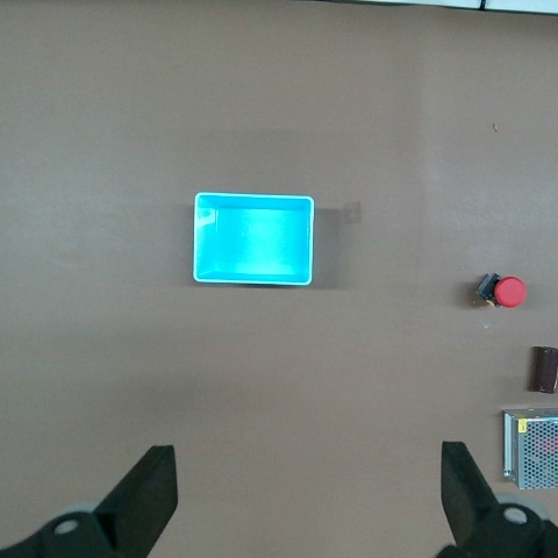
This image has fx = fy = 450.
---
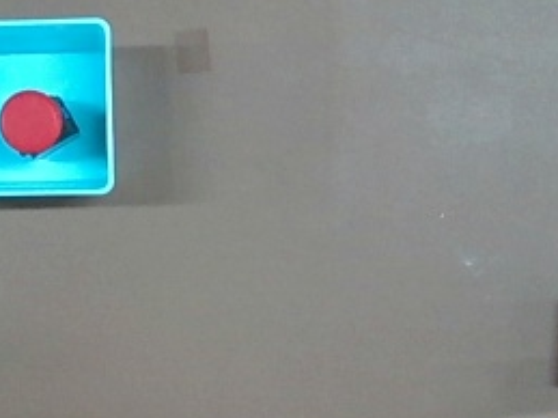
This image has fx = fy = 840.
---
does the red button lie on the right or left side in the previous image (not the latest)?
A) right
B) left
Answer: A) right
